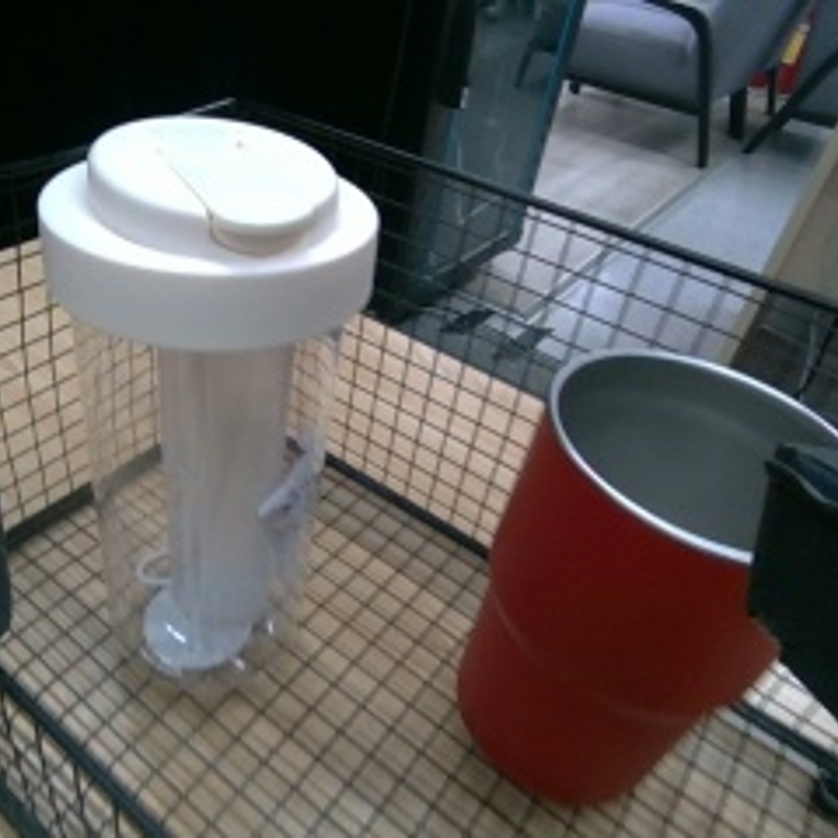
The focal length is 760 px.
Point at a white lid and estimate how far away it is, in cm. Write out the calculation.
Location: (207, 232)
Opposite edges: (43, 233), (375, 233)
Size in pixels = 375 - 43 = 332 px
Physical size: about 7.7 cm
Depth = focal length * physical size / size in pixels = 760 * 7.7 / 332 = 17.6 cm
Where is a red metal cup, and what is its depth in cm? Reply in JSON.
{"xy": [619, 644], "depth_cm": 18.7}
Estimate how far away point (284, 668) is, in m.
0.28
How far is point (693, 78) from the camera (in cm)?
280.3
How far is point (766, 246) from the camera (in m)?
2.31
